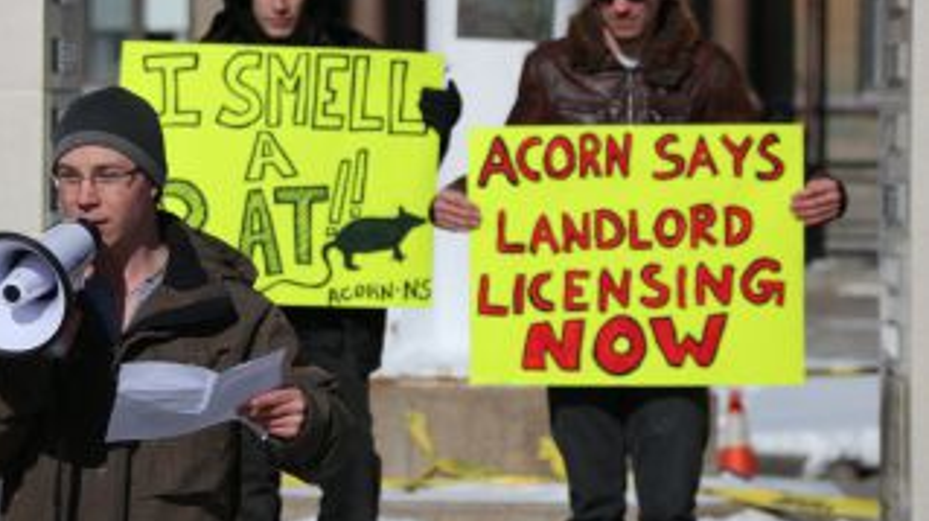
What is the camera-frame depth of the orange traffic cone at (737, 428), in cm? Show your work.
Edge pixels: (728, 391), (747, 478)
Physical span parallel to the image plane ≈ 34.5 cm
Apparent span = √((747 - 728)² + (478 - 391)²) = 89 px
Focal length ≈ 6100 px
Depth = focal length · physical span / apparent span = 6100 · 34.5 / 89 = 2364.6 cm
